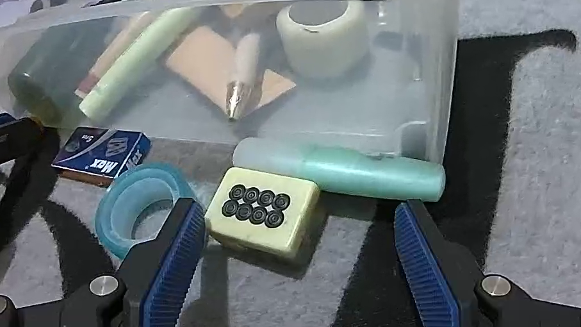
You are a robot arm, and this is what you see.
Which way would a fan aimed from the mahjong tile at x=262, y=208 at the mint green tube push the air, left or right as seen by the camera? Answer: right
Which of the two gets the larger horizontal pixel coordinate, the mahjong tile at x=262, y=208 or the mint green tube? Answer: the mint green tube
